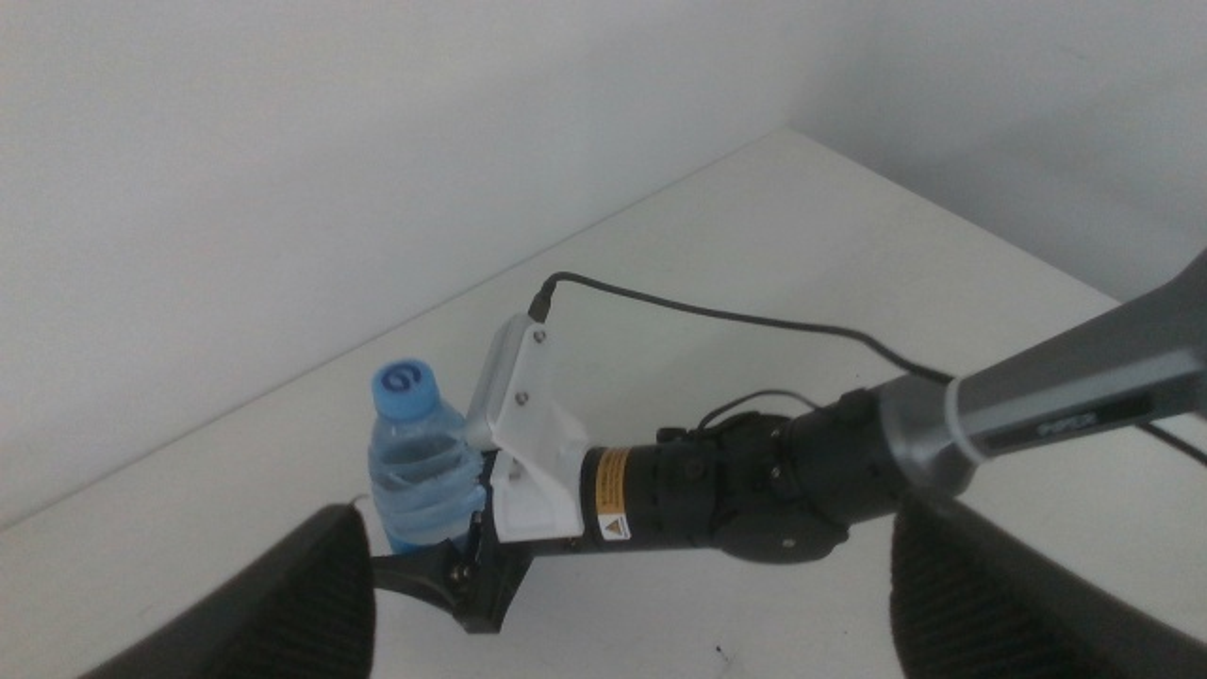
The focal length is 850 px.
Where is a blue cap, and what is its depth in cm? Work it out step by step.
Pixel: (404, 380)
Opposite edges: (373, 401), (434, 381)
Size in pixels = sqrt((434 - 373)^2 + (401 - 381)^2) = 64 px
Real size ≈ 3.2 cm
Depth = focal length * real size / size in pixels = 850 * 3.2 / 64 = 42.5 cm
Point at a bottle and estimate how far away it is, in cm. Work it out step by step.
Pixel: (425, 464)
Opposite edges: (415, 361), (434, 543)
Size in pixels = sqrt((434 - 415)^2 + (543 - 361)^2) = 183 px
Real size ≈ 10.3 cm
Depth = focal length * real size / size in pixels = 850 * 10.3 / 183 = 47.8 cm
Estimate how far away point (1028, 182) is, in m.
0.898
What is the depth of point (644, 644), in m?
0.513
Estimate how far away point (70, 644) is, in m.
0.528
